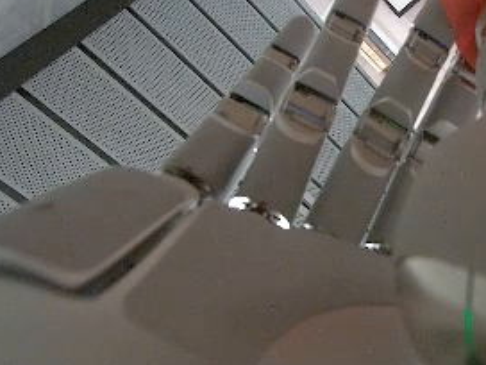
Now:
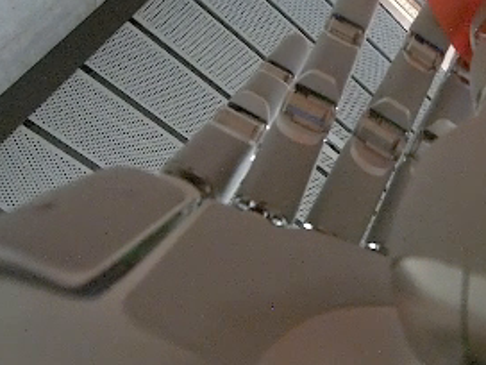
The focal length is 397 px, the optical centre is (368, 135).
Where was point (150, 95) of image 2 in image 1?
[94, 124]
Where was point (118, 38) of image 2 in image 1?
[63, 63]
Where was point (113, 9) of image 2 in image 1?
[60, 32]
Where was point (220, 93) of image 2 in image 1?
[171, 127]
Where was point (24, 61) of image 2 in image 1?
out of view
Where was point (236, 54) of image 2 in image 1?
[191, 88]
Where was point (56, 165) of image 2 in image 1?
out of view
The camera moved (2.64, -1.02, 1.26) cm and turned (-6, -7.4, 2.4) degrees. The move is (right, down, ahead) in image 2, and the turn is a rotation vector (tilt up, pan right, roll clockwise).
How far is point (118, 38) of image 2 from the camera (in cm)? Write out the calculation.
In image 1: (63, 63)
Lens distortion: small, but non-square pixels can throw off triangulation
Depth ≈ 125.1 cm
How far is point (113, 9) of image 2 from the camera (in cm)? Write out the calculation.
In image 1: (60, 32)
Lens distortion: small, but non-square pixels can throw off triangulation
Depth ≈ 125.8 cm
